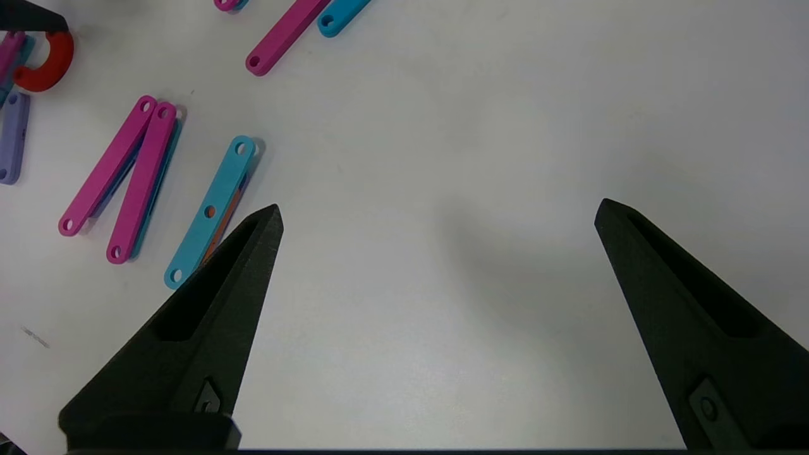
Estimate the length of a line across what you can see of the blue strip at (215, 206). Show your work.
Physical size ≈ 11.6 cm
Edges: (174, 288), (250, 139)
Apparent size = √((250 - 174)² + (288 - 139)²) = 167 px
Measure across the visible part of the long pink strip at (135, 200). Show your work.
Physical size ≈ 12.8 cm
Edges: (115, 263), (168, 103)
Apparent size = √((168 - 115)² + (263 - 103)²) = 169 px
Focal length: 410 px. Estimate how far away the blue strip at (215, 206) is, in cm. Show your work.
Depth = focal length · physical size / apparent size = 410 · 11.6 / 167 = 28.5 cm
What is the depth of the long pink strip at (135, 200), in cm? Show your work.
Depth = focal length · physical size / apparent size = 410 · 12.8 / 169 = 31.1 cm
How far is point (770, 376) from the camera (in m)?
0.07
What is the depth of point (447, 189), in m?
0.26
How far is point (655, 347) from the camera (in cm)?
9.3
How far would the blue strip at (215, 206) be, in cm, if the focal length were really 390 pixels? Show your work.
Depth = focal length · physical size / apparent size = 390 · 11.6 / 167 = 27.1 cm
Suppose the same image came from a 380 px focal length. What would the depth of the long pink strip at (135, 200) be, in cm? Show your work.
Depth = focal length · physical size / apparent size = 380 · 12.8 / 169 = 28.8 cm
